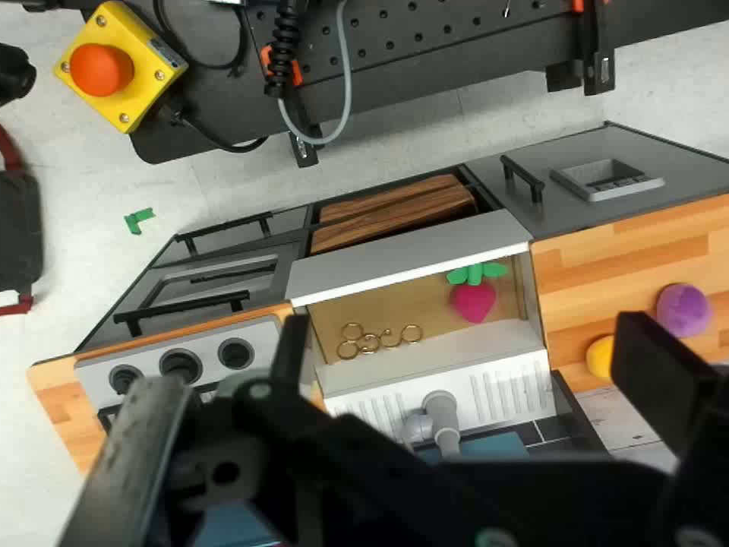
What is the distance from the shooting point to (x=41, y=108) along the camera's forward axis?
121.4 cm

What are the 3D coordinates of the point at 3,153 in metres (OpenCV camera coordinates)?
(-0.786, -0.262, 1.215)

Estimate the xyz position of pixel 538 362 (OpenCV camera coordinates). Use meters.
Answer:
(0.247, 0.127, 0.791)

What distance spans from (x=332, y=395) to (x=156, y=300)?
1.240ft

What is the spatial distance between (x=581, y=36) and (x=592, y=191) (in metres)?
0.29

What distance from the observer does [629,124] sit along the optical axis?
49.48 inches

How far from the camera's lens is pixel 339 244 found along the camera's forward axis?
0.99 m

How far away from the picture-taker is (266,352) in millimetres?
778

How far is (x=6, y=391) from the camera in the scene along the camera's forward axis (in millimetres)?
1494

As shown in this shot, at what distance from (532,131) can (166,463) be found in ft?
4.16

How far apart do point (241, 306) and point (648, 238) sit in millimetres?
569

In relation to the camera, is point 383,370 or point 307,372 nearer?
point 307,372

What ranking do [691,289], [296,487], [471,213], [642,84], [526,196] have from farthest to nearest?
[642,84]
[471,213]
[526,196]
[691,289]
[296,487]

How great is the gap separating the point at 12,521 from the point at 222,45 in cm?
168.2

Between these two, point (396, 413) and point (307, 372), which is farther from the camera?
point (396, 413)

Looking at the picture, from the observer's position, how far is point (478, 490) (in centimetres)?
8.8

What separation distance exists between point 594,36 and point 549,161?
514mm

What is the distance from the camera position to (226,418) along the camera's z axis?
112mm

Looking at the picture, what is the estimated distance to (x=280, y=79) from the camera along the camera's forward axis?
61.3cm

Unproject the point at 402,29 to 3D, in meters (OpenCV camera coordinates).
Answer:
(0.043, -0.272, 0.621)

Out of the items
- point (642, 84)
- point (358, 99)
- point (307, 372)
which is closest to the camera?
point (307, 372)

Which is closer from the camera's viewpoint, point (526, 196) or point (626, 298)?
point (626, 298)

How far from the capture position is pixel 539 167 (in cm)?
109.4
